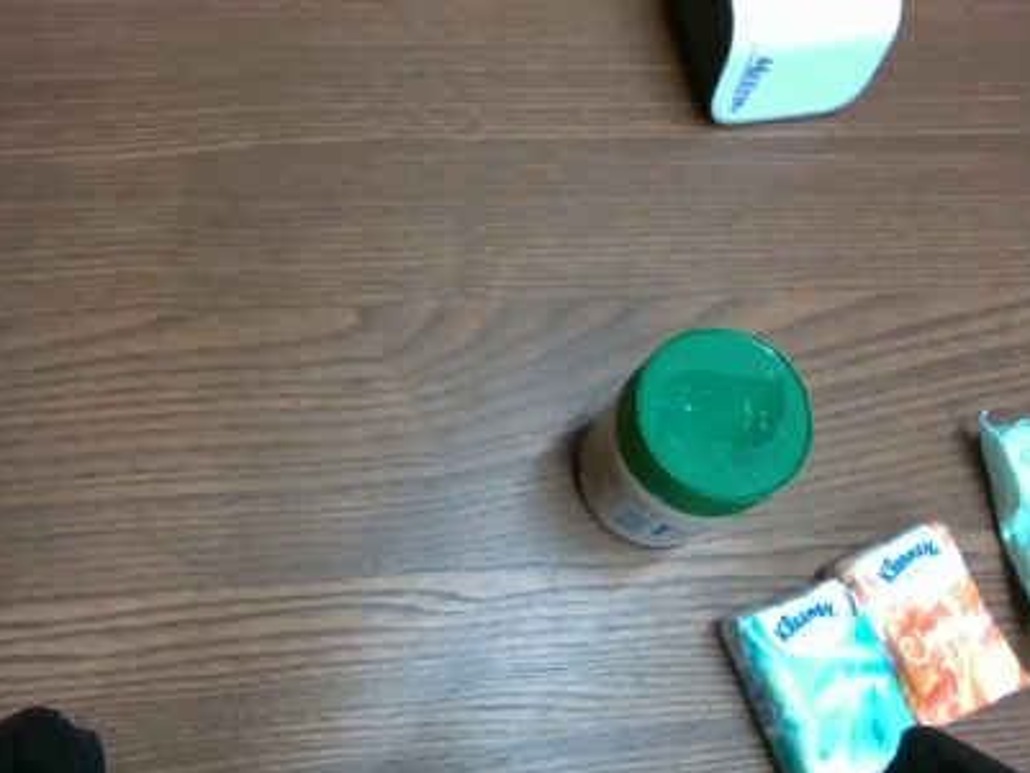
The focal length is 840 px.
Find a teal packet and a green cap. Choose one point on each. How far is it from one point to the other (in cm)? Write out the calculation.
Teal packet: at (807, 653), depth ≈ 32.8 cm
Green cap: at (717, 407), depth ≈ 29.2 cm
Difference in the image plane ≈ 10.5 cm
Depth difference = 32.8 - 29.2 = 3.6 cm
Total distance = √(difference in the image plane² + depth difference²) = √(10.5² + 3.6²) = 11.1 cm
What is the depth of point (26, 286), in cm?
35.9
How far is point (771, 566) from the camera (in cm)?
36.7
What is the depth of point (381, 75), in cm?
41.4
